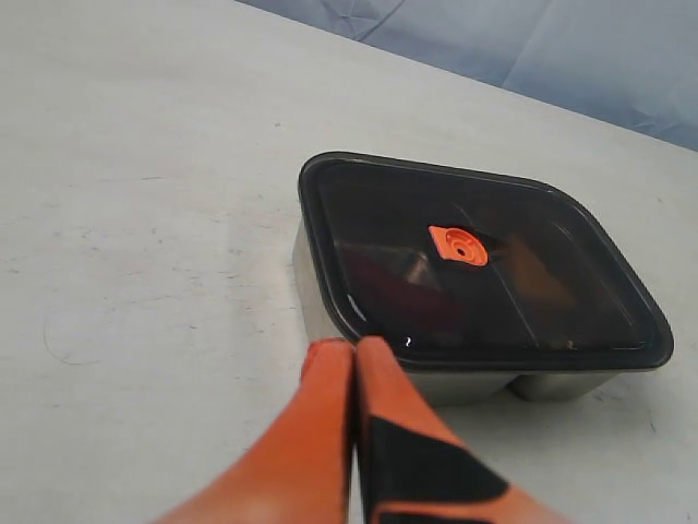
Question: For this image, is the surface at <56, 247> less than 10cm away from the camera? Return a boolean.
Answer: false

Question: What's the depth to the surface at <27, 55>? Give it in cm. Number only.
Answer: 40.5

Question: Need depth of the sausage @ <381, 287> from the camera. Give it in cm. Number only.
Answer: 26.3

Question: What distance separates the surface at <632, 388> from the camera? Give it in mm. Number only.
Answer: 379

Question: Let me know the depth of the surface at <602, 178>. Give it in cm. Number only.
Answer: 61.7

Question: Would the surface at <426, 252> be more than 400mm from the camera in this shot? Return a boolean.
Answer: false

